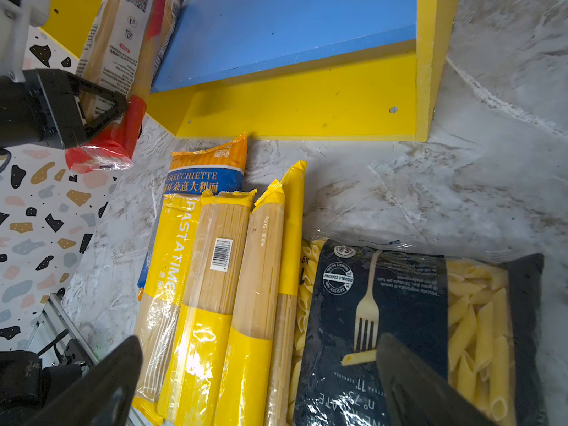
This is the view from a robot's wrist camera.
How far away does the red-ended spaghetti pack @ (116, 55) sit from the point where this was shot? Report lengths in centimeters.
27.0 cm
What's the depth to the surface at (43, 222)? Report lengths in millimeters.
551 mm
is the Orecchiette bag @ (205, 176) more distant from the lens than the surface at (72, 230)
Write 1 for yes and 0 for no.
0
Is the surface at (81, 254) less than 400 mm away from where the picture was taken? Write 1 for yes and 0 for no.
0
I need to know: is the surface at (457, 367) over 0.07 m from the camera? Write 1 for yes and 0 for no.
1
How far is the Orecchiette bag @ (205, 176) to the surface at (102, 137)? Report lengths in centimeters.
15.0 cm
